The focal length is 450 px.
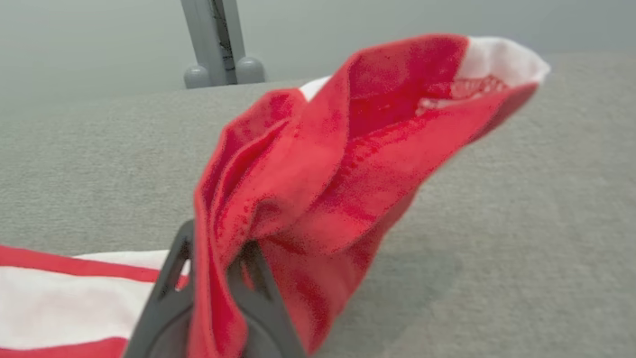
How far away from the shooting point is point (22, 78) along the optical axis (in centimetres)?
63.1

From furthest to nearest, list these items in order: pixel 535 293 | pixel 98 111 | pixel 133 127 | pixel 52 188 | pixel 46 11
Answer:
1. pixel 46 11
2. pixel 98 111
3. pixel 133 127
4. pixel 52 188
5. pixel 535 293

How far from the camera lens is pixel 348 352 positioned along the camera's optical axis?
16.3 cm

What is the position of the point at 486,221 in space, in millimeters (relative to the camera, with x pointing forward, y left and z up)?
(211, -72, -19)

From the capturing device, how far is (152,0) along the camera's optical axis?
1.873 ft

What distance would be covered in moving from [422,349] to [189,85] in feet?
1.86

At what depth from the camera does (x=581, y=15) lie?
0.61m

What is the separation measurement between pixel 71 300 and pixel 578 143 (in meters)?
0.25

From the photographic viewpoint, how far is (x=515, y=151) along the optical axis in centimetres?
24.9

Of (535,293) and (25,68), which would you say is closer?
(535,293)

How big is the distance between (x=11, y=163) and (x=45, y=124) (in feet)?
0.19

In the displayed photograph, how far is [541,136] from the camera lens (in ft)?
0.85

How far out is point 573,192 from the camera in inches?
8.82

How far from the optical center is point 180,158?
26.6 centimetres

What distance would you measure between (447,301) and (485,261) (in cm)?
2.6

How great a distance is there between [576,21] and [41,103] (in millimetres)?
753

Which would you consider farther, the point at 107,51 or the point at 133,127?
the point at 107,51

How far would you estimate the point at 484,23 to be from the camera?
613 mm

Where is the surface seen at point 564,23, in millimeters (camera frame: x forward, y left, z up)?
(614, -291, 186)

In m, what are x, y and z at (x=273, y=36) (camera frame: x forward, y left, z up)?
(0.619, 0.061, 0.194)

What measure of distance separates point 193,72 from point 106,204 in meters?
0.44

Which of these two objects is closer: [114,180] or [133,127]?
[114,180]

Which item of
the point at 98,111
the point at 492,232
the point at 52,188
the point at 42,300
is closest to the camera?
the point at 42,300
